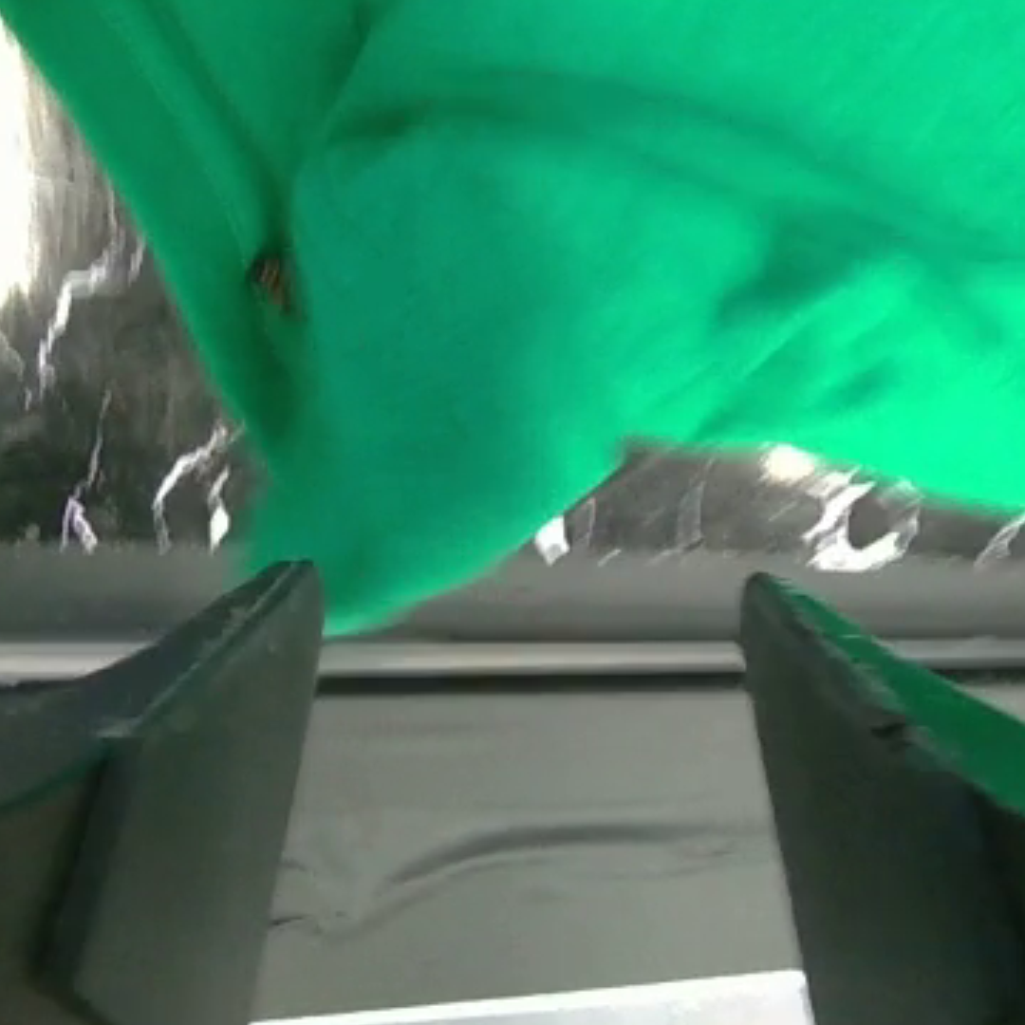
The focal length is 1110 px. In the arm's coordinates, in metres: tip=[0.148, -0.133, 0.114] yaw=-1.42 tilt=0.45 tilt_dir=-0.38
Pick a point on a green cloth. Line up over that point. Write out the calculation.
Green cloth: pixel (960, 126)
Where the gripper would land: (438, 366)
Gap right in the picture ≈ 0.120 m
Gap up in the picture ≈ 0.038 m
Picture right, in the arm's axes = (cos(yaw), sin(yaw)) = (cos(-1.42), sin(-1.42)) = (0.150, -0.989)
Picture up, in the arm's axes = (-sin(yaw), cos(yaw)) = (0.989, 0.150)
Move = gap right × picture right + gap up × picture up = 0.120 × (0.150, -0.989) + 0.038 × (0.989, 0.150) = (0.056, -0.113) m
Goal = tip + move = (0.148, -0.133) + (0.056, -0.113) = (0.204, -0.246) m
Distance to move = √(0.056² + (-0.113)²) = 0.126 m
Lined up before moving (within 0.02 m)? 0.126 ≥ 0.02, so no
